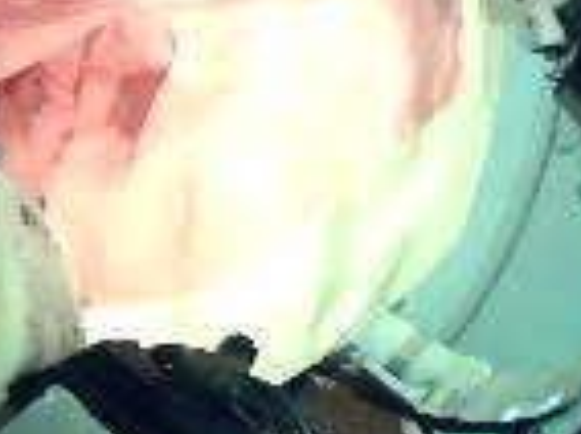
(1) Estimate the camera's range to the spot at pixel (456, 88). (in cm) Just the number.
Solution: 43
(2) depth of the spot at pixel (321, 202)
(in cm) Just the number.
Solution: 27
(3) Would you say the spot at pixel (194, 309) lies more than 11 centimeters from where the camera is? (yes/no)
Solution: Yes
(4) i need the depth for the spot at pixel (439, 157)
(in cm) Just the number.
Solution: 48
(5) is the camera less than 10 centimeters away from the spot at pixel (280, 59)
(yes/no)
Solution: No
